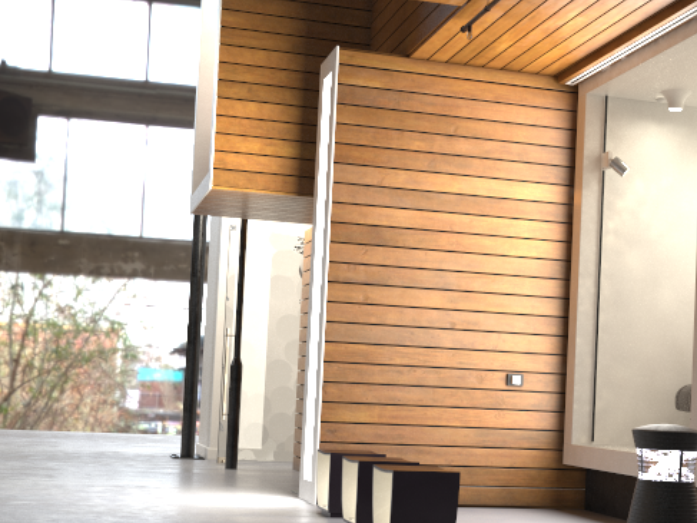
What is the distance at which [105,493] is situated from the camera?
8.63m

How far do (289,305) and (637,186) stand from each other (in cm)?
499

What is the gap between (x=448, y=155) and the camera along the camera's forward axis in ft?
28.9

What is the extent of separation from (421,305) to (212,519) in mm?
2237

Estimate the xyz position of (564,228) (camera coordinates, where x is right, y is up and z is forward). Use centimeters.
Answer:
(153, 23, 894)

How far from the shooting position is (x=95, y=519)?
7011 millimetres

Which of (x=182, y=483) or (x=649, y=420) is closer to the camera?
(x=649, y=420)

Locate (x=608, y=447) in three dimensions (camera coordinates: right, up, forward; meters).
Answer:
(1.73, -1.24, 8.27)

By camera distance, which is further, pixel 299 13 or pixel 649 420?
pixel 299 13

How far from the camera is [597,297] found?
8.73 meters

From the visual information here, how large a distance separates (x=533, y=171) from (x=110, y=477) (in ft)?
13.4

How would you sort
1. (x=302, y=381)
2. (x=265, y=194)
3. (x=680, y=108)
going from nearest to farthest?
(x=680, y=108) → (x=265, y=194) → (x=302, y=381)

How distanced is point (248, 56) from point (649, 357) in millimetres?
3747

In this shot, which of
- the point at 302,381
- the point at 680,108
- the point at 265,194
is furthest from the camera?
the point at 302,381

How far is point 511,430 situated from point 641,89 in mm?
2515

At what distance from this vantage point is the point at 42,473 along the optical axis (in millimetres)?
10207

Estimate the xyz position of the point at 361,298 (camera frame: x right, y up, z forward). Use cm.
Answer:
(9, -25, 857)

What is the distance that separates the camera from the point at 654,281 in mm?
8854

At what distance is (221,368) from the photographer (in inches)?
515

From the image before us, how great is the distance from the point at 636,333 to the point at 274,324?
16.1 feet

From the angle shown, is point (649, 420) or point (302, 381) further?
point (302, 381)

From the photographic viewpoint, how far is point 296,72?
387 inches

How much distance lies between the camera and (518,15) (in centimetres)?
766
